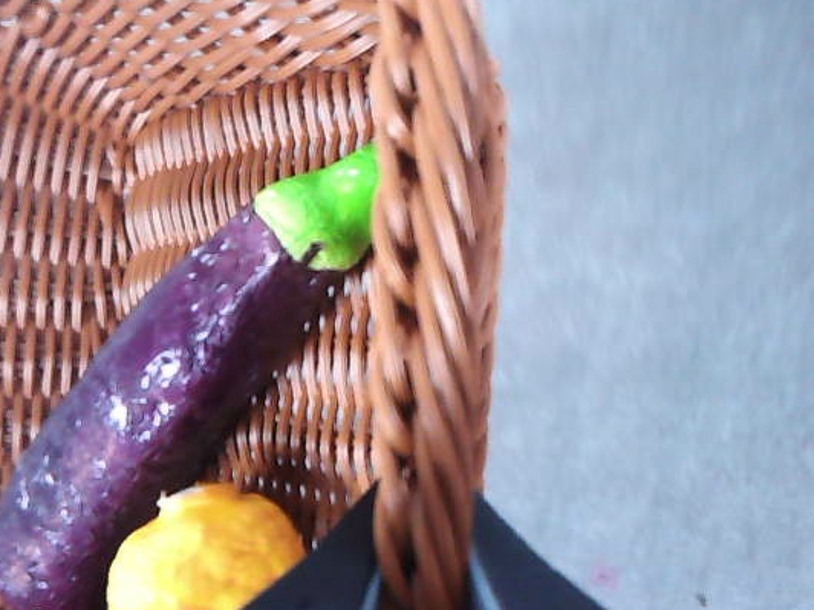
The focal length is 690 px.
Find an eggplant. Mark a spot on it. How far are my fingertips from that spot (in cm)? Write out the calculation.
Where the fingertips would meet: at (429, 488), depth ≈ 13.4 cm
Eggplant: at (173, 405), depth ≈ 17.8 cm
Ahead = object depth - fingertip depth = 17.8 - 13.4 = 4.4 cm
Right of the fingertips ≈ -6.6 cm
Down from the fingertips ≈ -1.3 cm
Distance = sqrt(ahead^2 + right^2 + down^2) = sqrt(4.4^2 + (-6.6)^2 + (-1.3)^2) = 8.0 cm
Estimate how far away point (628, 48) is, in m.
0.32
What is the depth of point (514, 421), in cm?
30.9
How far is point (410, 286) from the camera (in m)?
0.10
